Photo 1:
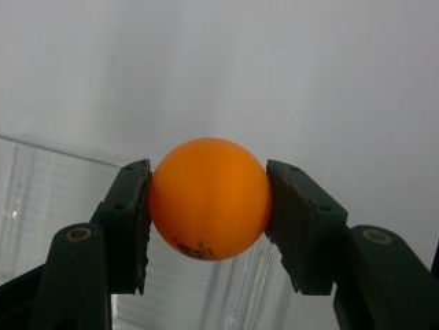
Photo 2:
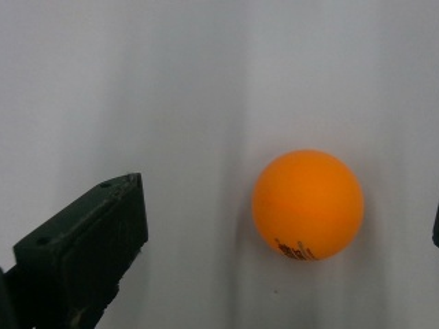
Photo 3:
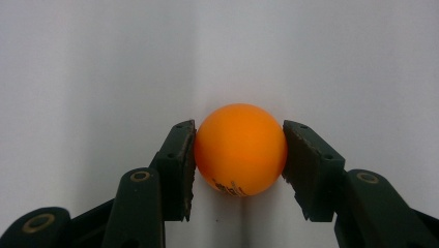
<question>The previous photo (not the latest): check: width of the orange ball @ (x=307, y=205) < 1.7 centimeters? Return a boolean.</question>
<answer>false</answer>
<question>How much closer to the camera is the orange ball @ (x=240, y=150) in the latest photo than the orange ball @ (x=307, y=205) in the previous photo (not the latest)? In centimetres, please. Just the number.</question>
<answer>2.2</answer>
